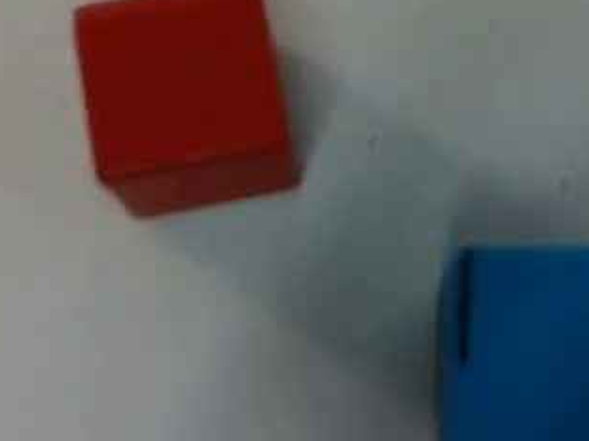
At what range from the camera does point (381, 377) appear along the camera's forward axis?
0.19 m

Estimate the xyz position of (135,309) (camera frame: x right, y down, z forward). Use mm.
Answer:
(-27, 15, 197)

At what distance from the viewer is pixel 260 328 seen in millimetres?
195

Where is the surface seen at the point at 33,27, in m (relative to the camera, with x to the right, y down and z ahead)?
(-0.045, -0.034, 0.207)

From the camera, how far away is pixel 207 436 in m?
0.19

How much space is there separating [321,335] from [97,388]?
0.125 ft

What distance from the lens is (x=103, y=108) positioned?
175mm

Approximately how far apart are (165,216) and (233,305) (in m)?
0.02

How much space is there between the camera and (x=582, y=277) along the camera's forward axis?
0.479 ft

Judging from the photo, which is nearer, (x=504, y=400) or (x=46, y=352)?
(x=504, y=400)

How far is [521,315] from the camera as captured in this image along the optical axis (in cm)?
14.5

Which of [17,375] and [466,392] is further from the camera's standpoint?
[17,375]

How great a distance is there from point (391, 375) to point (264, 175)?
0.131ft

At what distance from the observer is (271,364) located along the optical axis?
0.635ft

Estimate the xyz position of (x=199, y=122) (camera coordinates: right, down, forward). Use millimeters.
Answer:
(-14, -15, 174)

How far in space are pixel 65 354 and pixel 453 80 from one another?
81 mm

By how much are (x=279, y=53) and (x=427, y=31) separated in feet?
0.09

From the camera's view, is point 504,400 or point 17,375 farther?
point 17,375

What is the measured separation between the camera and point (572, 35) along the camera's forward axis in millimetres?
202

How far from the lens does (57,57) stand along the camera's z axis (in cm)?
20.6

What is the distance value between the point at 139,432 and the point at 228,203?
0.04 m
